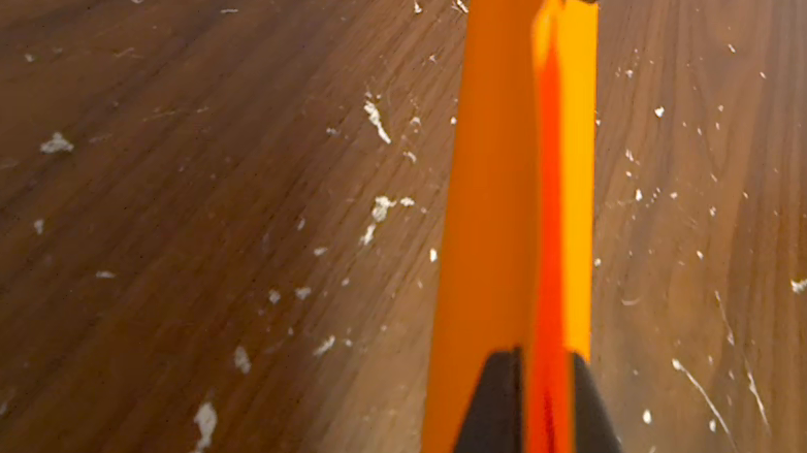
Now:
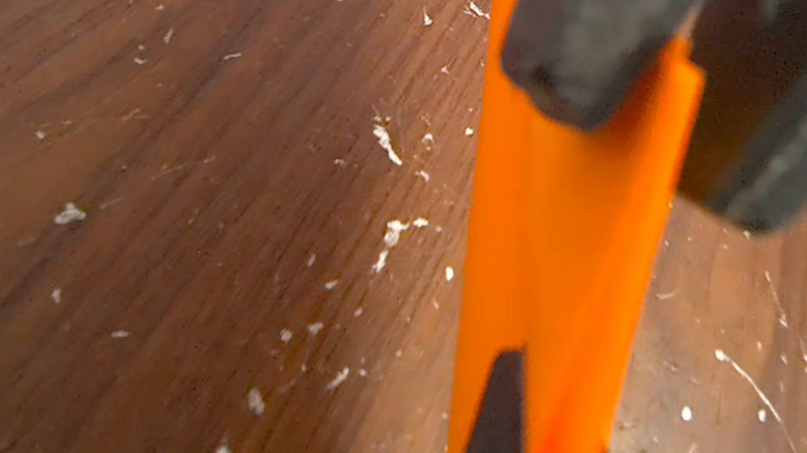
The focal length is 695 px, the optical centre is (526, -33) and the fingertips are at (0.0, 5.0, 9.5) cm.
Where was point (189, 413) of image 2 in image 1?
[173, 365]
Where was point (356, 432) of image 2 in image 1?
[341, 402]
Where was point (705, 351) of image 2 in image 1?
[663, 359]
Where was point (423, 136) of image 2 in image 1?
[411, 119]
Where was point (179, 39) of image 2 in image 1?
out of view
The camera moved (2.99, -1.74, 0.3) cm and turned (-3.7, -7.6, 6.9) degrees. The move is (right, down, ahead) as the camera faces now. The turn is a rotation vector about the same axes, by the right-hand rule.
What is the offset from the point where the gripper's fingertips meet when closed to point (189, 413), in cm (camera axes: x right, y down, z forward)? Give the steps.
In image 1: (173, 365)
Lens distortion: small
Corrected for the turn = (173, 365) rotated by (3.7, 7.6, -6.9) degrees = (334, 320)
Disparity in x = 334 - 189 = 145 px
Pixels from centre = 334 - 526 = -192 px
Depth = (focal length · move right - pixels from centre · move ahead) / disparity = (695 · 2.99 - (-192) · 0.3) / 145 = (2078.05 - (-57.6)) / 145 = 2135.65 / 145 = 14.7 cm
Right of the camera ≈ -7.2 cm
Down from the camera ≈ 8.7 cm
From the fingertips = (right, down, depth) - fingertips = (-7.2, 8.7, 14.7) - (0.0, 5.0, 9.5) = (-7.2, 3.7, 5.2) cm
Between the fingers? no
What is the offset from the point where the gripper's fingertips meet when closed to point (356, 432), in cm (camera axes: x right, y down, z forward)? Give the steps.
In image 1: (341, 402)
Lens distortion: small
Corrected for the turn = (341, 402) rotated by (3.7, 7.6, -6.9) degrees = (489, 346)
Disparity in x = 489 - 356 = 133 px
Pixels from centre = 489 - 526 = -37 px
Depth = (focal length · move right - pixels from centre · move ahead) / disparity = (695 · 2.99 - (-37) · 0.3) / 133 = (2078.05 - (-11.1)) / 133 = 2089.15 / 133 = 15.7 cm
Right of the camera ≈ -3.9 cm
Down from the camera ≈ 9.8 cm
From the fingertips = (right, down, depth) - fingertips = (-3.9, 9.8, 15.7) - (0.0, 5.0, 9.5) = (-3.9, 4.8, 6.2) cm
Between the fingers? no
